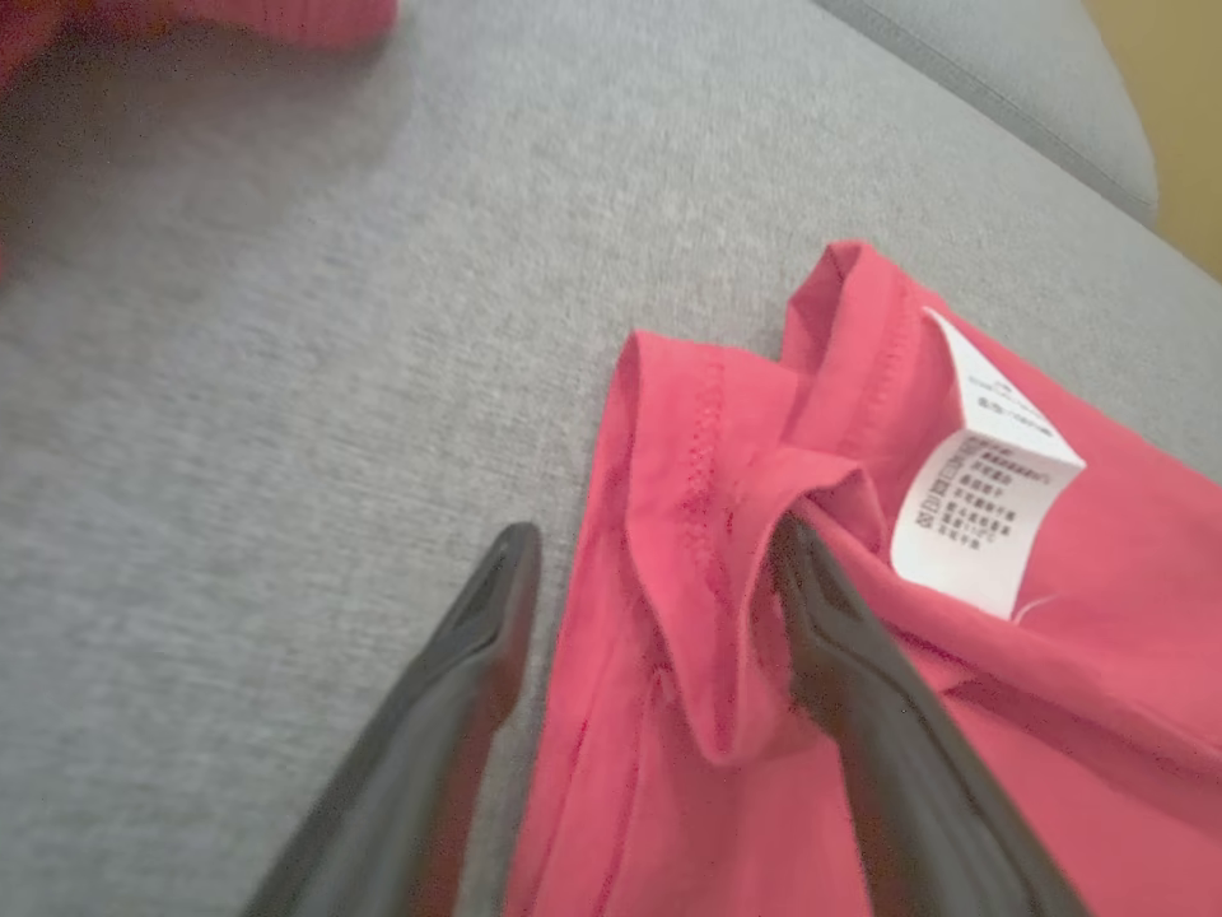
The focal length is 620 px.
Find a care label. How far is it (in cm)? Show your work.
Location: (978, 498)
Edges: (927, 458), (1070, 484)
Size in pixels = sqrt((1070 - 927)^2 + (484 - 458)^2) = 145 px
Physical size: about 2.7 cm
Depth = focal length * physical size / size in pixels = 620 * 2.7 / 145 = 11.5 cm
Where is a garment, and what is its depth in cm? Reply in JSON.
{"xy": [1049, 713], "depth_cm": 12.6}
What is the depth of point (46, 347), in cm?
8.8
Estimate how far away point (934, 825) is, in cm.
6.0
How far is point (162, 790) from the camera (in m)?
0.077
